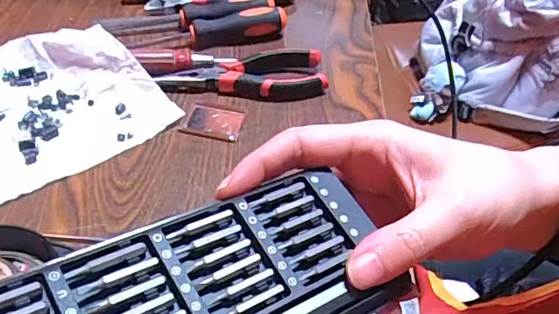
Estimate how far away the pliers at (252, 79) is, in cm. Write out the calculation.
Edges: (156, 83), (320, 62)
Physical span across the line of sight ≈ 15.0 cm
Span in pixels = √((320 - 156)² + (83 - 62)²) = 165 px
Focal length ≈ 500 px
Distance from the camera = focal length × physical span / span in pixels = 500 × 15.0 / 165 = 45.5 cm
